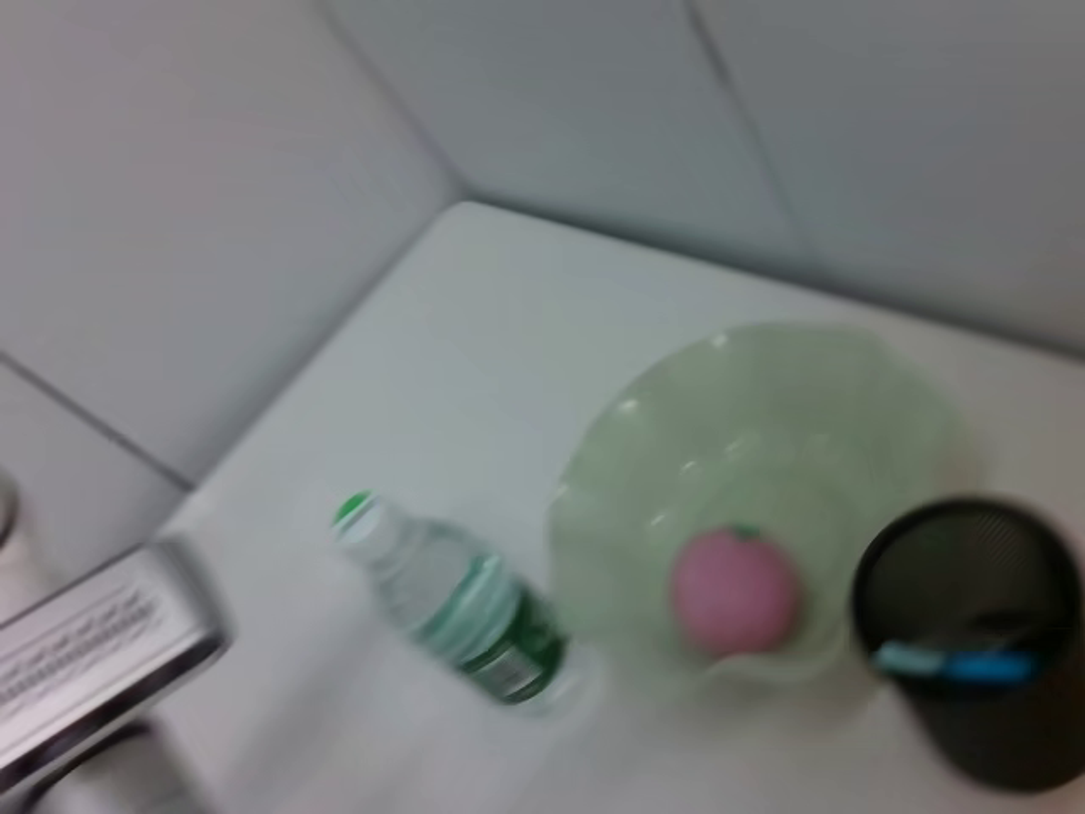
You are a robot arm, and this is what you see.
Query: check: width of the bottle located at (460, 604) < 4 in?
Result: yes
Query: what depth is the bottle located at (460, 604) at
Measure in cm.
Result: 49.6 cm
